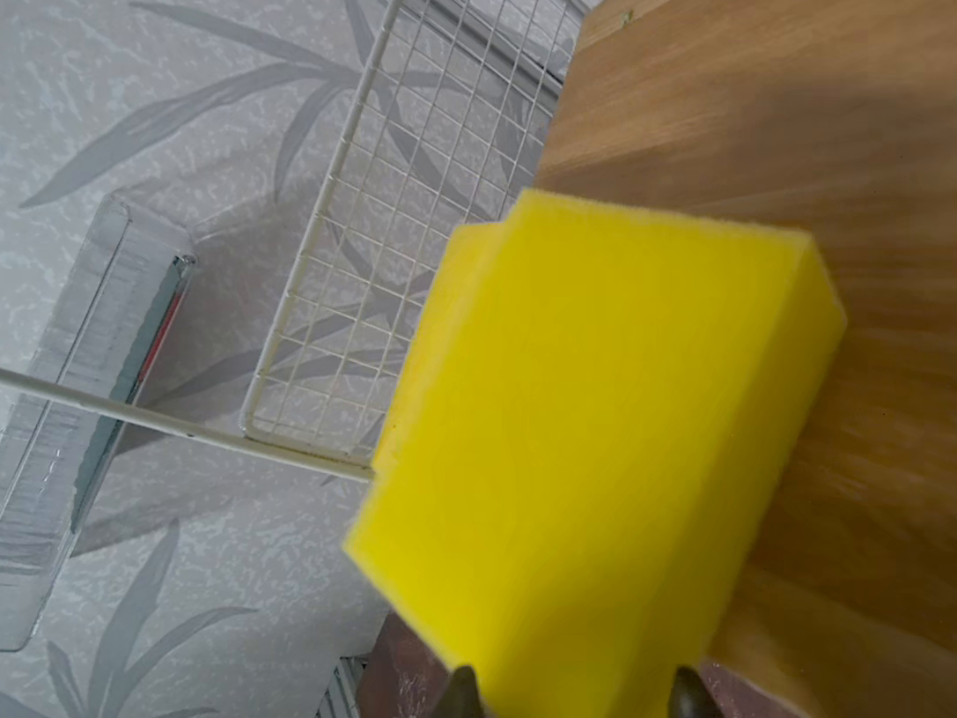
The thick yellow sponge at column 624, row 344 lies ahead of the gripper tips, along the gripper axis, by three centimetres.
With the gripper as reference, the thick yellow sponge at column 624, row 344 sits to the right.
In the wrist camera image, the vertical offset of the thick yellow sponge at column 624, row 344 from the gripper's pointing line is four centimetres up.
